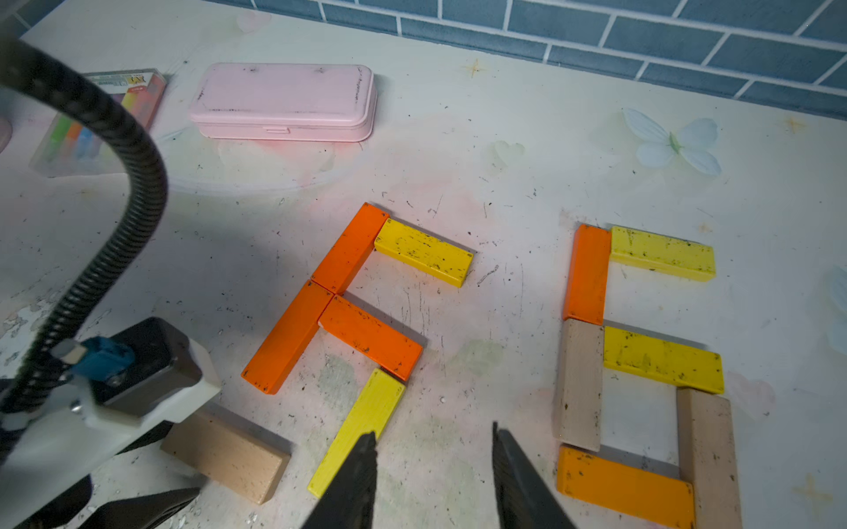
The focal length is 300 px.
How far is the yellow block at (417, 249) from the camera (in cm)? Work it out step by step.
Real span ≈ 9.1 cm
Edges: (379, 233), (467, 271)
Span in the image = √((467 − 379)² + (271 − 233)²) = 96 px
Distance from the camera = focal length × real span ÷ span in the image = 300 × 9.1 ÷ 96 = 28.4 cm
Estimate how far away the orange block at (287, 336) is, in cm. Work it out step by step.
Real span ≈ 3.2 cm
Edges: (274, 327), (305, 348)
Span in the image = √((305 − 274)² + (348 − 327)²) = 37 px
Distance from the camera = focal length × real span ÷ span in the image = 300 × 3.2 ÷ 37 = 25.9 cm
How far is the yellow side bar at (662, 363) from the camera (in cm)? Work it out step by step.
Real span ≈ 3.2 cm
Edges: (658, 381), (668, 341)
Span in the image = √((668 − 658)² + (381 − 341)²) = 41 px
Distance from the camera = focal length × real span ÷ span in the image = 300 × 3.2 ÷ 41 = 23.4 cm
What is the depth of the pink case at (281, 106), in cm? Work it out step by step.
Real span ≈ 8.8 cm
Edges: (281, 139), (283, 64)
Span in the image = √((283 − 281)² + (139 − 64)²) = 75 px
Distance from the camera = focal length × real span ÷ span in the image = 300 × 8.8 ÷ 75 = 35.2 cm
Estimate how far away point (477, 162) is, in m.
0.337
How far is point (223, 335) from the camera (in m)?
0.269
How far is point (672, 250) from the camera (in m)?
0.273
